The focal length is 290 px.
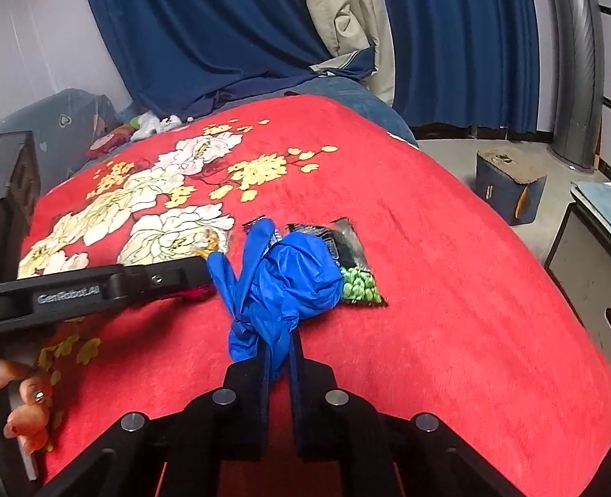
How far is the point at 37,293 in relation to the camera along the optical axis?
0.076 metres

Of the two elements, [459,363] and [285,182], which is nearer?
[459,363]

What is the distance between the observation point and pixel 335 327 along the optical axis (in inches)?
6.08

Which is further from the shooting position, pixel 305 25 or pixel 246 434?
pixel 305 25

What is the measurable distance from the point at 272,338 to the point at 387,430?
59 millimetres

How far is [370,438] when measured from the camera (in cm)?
6.0

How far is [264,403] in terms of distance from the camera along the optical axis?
74mm

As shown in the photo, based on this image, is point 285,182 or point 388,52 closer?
point 285,182

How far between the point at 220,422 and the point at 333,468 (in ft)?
0.217

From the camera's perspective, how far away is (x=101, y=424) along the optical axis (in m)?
0.115

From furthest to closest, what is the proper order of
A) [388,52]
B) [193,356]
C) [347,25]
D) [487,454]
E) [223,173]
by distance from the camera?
[388,52]
[347,25]
[223,173]
[193,356]
[487,454]

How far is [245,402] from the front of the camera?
7.3cm

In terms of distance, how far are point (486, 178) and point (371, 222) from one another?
111.6cm

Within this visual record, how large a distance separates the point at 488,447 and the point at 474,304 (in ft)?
0.272

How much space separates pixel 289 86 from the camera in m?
1.289

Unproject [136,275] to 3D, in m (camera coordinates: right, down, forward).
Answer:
(-0.079, 0.012, 0.122)

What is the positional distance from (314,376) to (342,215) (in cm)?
16.0

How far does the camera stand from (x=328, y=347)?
0.145m

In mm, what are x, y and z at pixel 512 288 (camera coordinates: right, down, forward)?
(133, 23, 151)

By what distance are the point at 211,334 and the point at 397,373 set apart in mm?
106

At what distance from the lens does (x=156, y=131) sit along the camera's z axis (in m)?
1.079

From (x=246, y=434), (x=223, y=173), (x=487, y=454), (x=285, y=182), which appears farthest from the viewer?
(x=223, y=173)

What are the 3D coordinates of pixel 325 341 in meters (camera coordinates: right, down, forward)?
(0.011, 0.048, 0.148)
